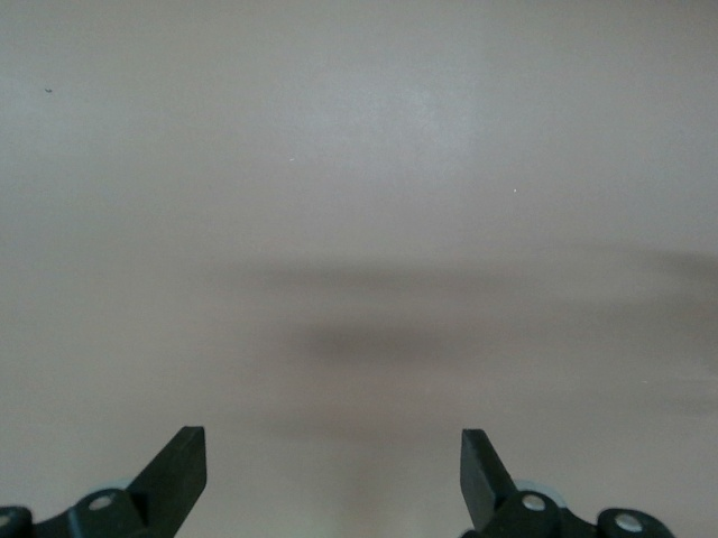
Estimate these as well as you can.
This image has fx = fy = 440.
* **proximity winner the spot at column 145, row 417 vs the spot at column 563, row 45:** the spot at column 563, row 45
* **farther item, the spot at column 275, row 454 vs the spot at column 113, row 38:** the spot at column 275, row 454
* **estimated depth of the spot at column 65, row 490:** 661 millimetres
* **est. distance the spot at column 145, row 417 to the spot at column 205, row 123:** 421 millimetres
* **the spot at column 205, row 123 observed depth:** 529 millimetres
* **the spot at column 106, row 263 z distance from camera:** 577 millimetres
